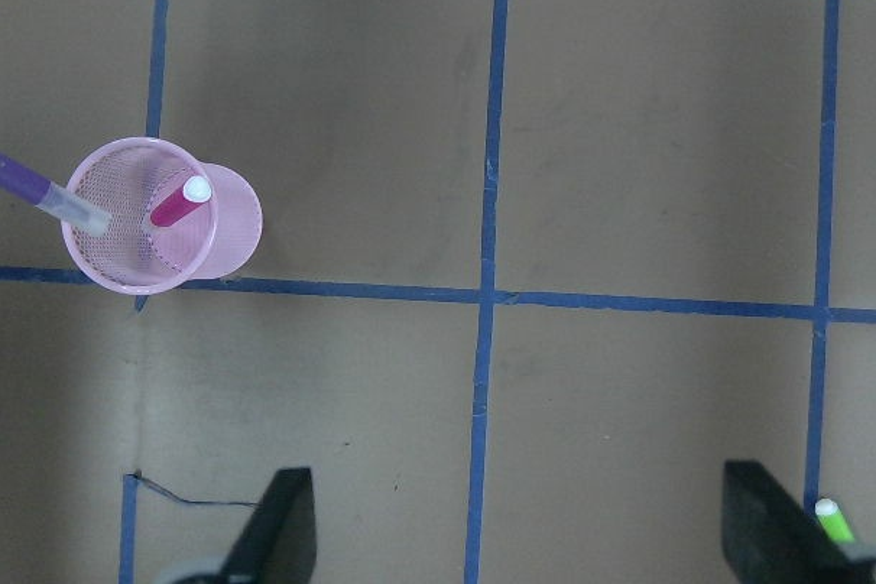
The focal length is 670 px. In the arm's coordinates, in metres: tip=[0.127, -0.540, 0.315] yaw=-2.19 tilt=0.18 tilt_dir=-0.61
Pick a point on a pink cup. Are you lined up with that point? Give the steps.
Pink cup: at (237, 230)
Where the gripper would land: (484, 350)
Offset right in the picture ≈ -0.158 m
Offset up in the picture ≈ 0.085 m
Picture right, in the arm's axes = (cos(yaw), sin(yaw)) = (cos(-2.19), sin(-2.19)) = (-0.580, -0.814)
Picture up, in the arm's axes = (-sin(yaw), cos(yaw)) = (0.814, -0.580)
Move = offset right · picture right + offset up · picture up = -0.158 · (-0.580, -0.814) + 0.085 · (0.814, -0.580) = (0.161, 0.079) m
New position = tip + move = (0.127, -0.540) + (0.161, 0.079) = (0.288, -0.461) m
Length of the move = √(0.161² + 0.079²) = 0.179 m
Lined up (within 0.02 m)? 0.179 ≥ 0.02, so no
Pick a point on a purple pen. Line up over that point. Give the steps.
Purple pen: at (31, 184)
Where the gripper would land: (484, 350)
Offset right in the picture ≈ -0.220 m
Offset up in the picture ≈ 0.101 m
Picture right, in the arm's axes = (cos(yaw), sin(yaw)) = (cos(-2.19), sin(-2.19)) = (-0.580, -0.814)
Picture up, in the arm's axes = (-sin(yaw), cos(yaw)) = (0.814, -0.580)
Move = offset right · picture right + offset up · picture up = -0.220 · (-0.580, -0.814) + 0.101 · (0.814, -0.580) = (0.210, 0.120) m
New position = tip + move = (0.127, -0.540) + (0.210, 0.120) = (0.337, -0.420) m
Length of the move = √(0.210² + 0.120²) = 0.242 m
Lined up already (within 0.02 m)? 0.242 ≥ 0.02, so no
